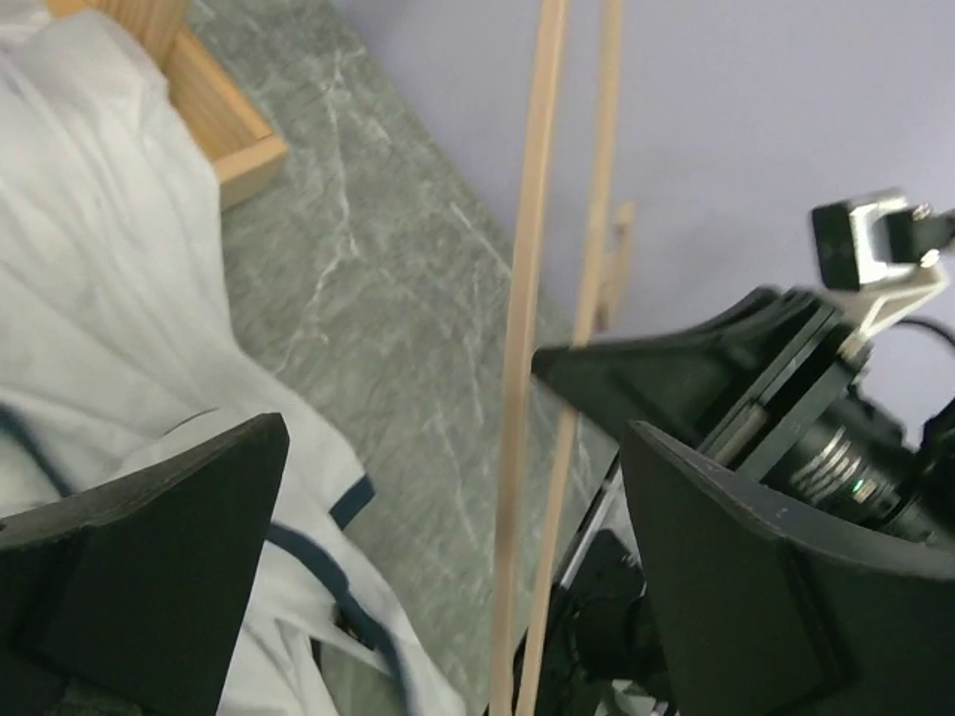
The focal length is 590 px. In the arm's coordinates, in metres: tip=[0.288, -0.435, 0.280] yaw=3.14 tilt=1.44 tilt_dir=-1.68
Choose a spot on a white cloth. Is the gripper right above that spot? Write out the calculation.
White cloth: at (124, 366)
Spot straight below the gripper: (176, 570)
Offset right in the picture ≈ -0.061 m
Offset up in the picture ≈ 0.092 m
Picture right, in the arm's axes = (cos(yaw), sin(yaw)) = (cos(3.14), sin(3.14)) = (-1.000, 0.002)
Picture up, in the arm's axes = (-sin(yaw), cos(yaw)) = (-0.002, -1.000)
Move = offset right × picture right + offset up × picture up = -0.061 × (-1.000, 0.002) + 0.092 × (-0.002, -1.000) = (0.061, -0.092) m
Target = tip + move = (0.288, -0.435) + (0.061, -0.092) = (0.349, -0.527) m
Length of the move = √(0.061² + (-0.092)²) = 0.110 m
Lined up (within 0.02 m)? 0.110 ≥ 0.02, so no
